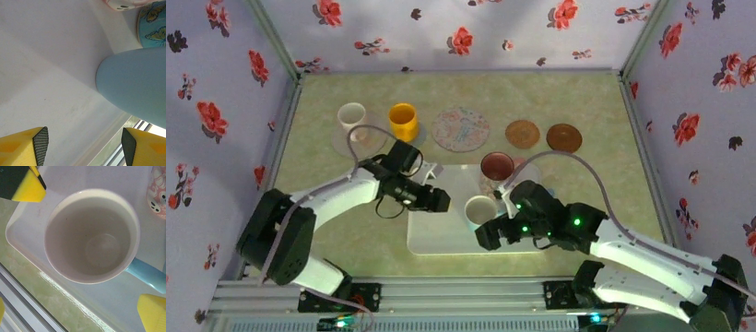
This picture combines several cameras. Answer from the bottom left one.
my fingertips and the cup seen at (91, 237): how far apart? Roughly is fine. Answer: 5 inches
